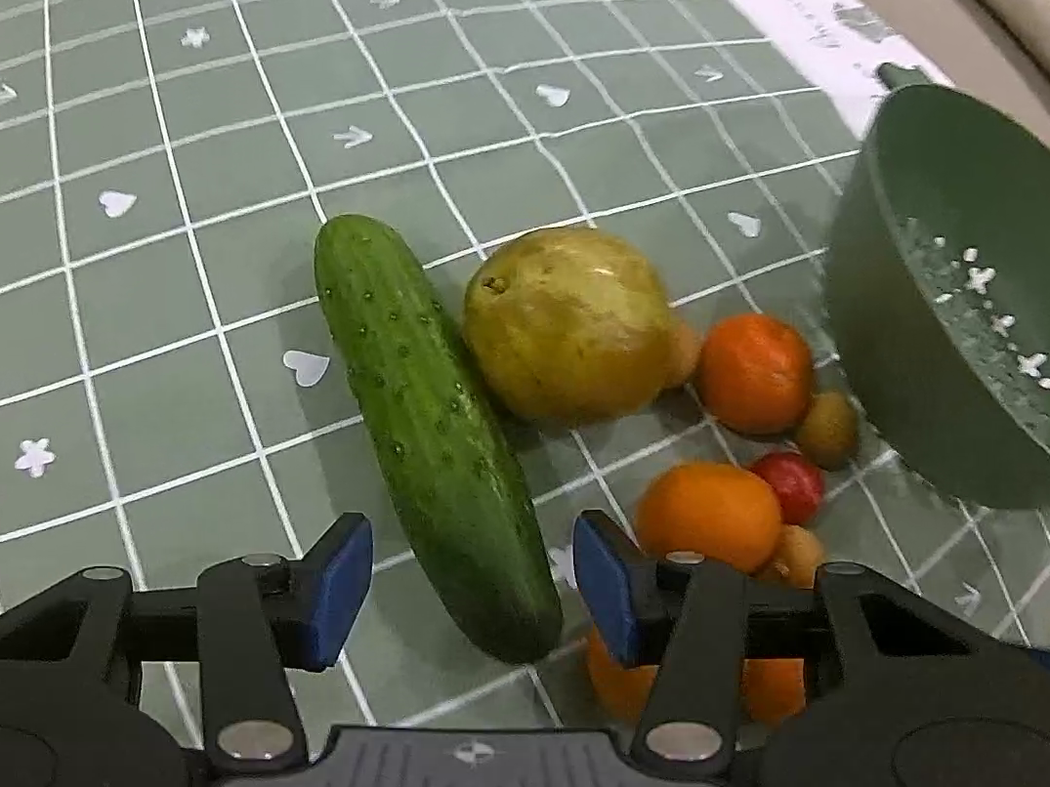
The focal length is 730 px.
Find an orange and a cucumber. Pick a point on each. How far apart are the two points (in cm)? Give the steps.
Orange: pixel (758, 370), depth ≈ 22.9 cm
Cucumber: pixel (454, 476), depth ≈ 19.4 cm
Offset across the image ≈ 10.3 cm
Depth offset = 22.9 - 19.4 = 3.5 cm
Total distance = sqrt(offset across the image^2 + depth offset^2) = sqrt(10.3^2 + 3.5^2) = 10.9 cm
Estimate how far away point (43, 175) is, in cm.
25.8
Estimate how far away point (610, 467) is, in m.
0.240
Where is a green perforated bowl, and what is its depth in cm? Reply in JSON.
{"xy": [975, 261], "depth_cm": 31.4}
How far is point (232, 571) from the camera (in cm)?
9.8
